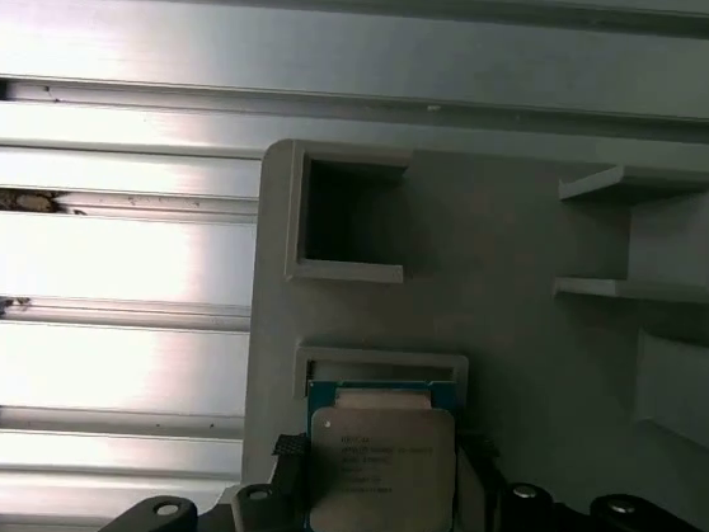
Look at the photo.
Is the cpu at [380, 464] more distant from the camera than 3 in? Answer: Yes.
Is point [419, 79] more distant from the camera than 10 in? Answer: No.
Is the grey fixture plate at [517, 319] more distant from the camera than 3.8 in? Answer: Yes.
